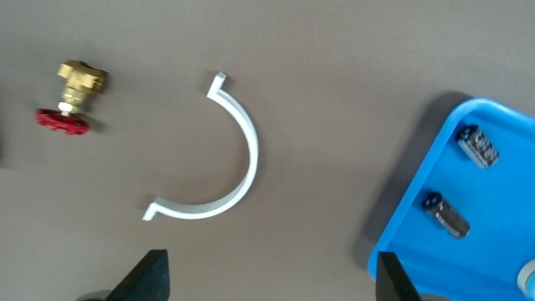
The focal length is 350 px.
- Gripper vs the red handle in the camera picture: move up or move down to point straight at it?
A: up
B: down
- A
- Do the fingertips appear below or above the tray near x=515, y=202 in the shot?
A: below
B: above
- A
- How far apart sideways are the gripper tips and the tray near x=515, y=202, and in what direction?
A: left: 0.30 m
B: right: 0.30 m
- B
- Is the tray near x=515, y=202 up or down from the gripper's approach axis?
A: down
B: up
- A
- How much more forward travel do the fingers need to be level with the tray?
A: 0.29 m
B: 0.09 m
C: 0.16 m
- A
